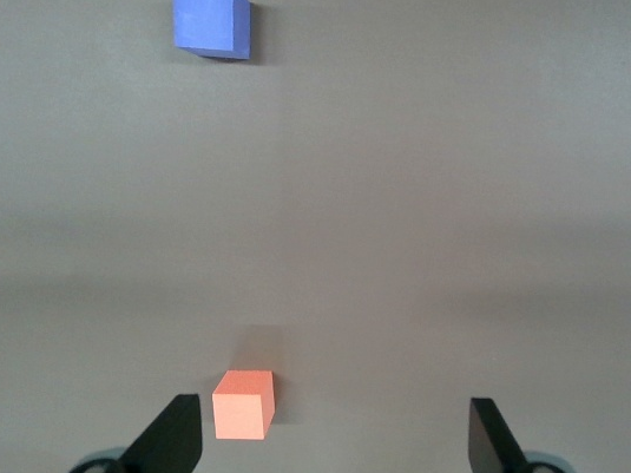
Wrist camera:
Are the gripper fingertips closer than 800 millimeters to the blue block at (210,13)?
Yes
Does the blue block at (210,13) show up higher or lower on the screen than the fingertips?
Higher
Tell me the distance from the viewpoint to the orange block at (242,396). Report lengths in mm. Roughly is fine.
Approximately 553 millimeters
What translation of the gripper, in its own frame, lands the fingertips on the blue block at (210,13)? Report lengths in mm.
144 millimeters to the left, 249 millimeters up and 317 millimeters forward
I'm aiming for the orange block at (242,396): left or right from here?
Left
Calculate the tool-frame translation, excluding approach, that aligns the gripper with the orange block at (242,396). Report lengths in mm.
141 millimeters to the left and 175 millimeters down
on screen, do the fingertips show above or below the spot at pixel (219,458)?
Above
